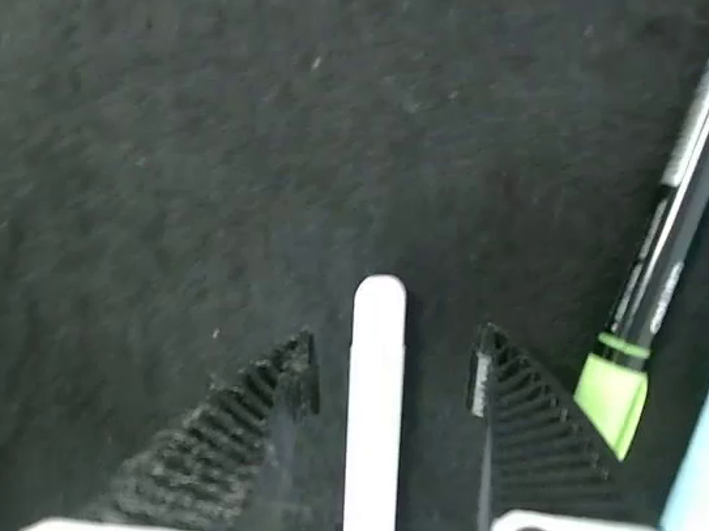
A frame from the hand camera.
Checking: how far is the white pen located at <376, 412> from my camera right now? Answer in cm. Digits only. 14.3
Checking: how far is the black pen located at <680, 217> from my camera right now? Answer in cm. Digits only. 13.0
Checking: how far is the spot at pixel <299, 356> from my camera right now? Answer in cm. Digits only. 12.1
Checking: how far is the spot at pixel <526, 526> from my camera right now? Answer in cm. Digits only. 7.7
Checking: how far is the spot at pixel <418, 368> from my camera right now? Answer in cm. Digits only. 14.5
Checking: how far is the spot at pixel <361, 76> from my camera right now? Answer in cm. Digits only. 13.6
